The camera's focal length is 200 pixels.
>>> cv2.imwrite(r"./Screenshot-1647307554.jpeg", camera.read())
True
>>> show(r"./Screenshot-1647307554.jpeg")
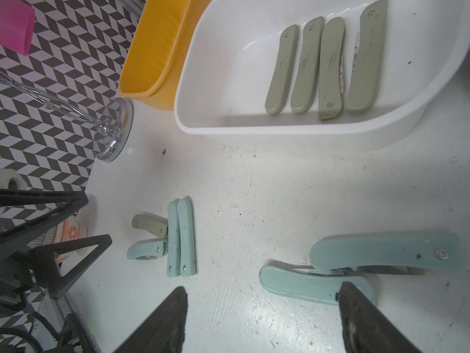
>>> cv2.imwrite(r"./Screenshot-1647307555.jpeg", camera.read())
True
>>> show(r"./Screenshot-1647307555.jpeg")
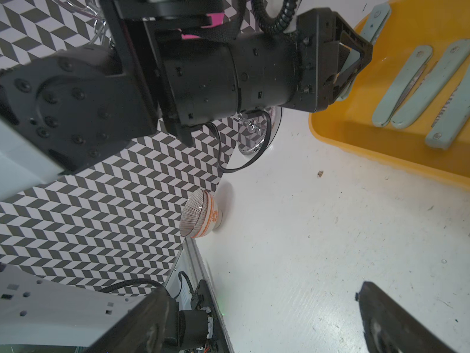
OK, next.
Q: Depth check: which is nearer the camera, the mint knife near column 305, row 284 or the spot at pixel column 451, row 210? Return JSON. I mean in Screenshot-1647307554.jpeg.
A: {"result": "spot at pixel column 451, row 210"}
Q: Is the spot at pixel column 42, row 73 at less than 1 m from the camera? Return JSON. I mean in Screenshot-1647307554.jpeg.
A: {"result": true}
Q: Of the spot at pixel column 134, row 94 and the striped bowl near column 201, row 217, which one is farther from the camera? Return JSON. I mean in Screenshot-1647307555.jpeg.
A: {"result": "striped bowl near column 201, row 217"}
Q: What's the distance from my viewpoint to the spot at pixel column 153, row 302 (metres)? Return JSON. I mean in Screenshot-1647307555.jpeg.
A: {"result_m": 0.084}
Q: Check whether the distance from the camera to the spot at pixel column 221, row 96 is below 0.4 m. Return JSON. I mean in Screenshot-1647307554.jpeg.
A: {"result": true}
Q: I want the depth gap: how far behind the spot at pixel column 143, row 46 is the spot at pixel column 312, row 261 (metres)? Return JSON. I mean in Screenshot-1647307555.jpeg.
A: {"result_m": 0.148}
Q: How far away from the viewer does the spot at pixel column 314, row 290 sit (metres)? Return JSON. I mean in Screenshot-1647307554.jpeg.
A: {"result_m": 0.155}
